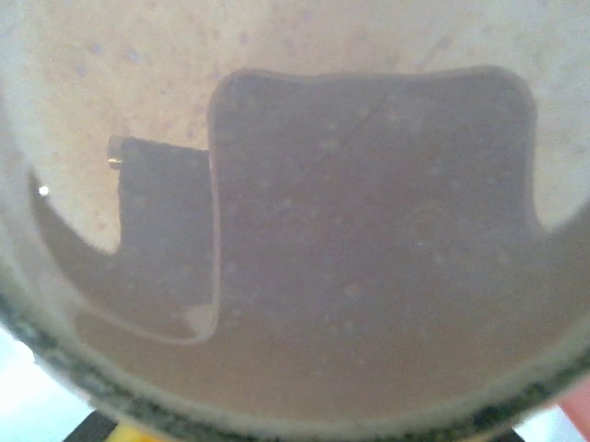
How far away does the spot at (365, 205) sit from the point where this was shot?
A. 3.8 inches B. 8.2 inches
A.

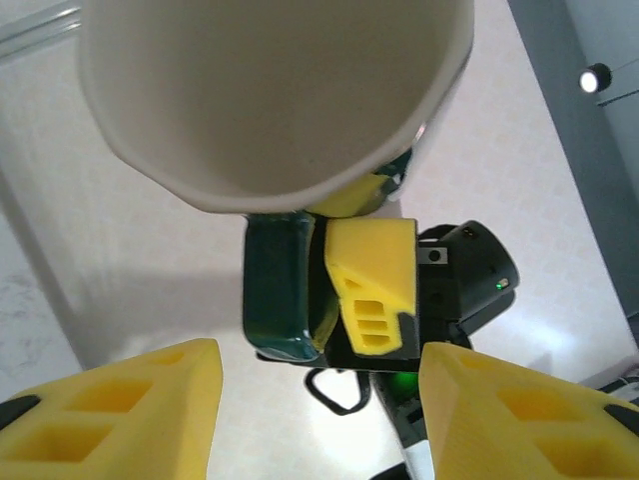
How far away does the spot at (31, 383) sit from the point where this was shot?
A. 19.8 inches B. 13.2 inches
A.

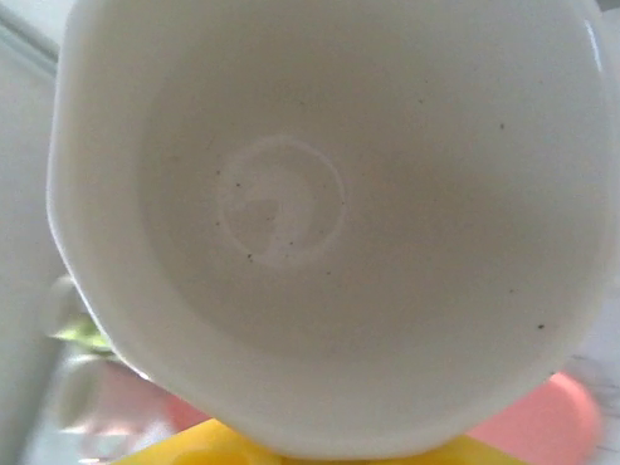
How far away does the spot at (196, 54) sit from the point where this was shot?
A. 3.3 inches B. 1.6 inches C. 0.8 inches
A.

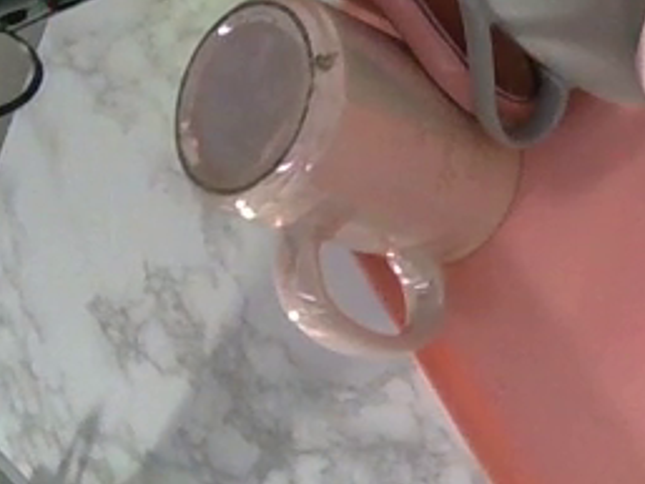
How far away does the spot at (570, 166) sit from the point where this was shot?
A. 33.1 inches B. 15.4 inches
B.

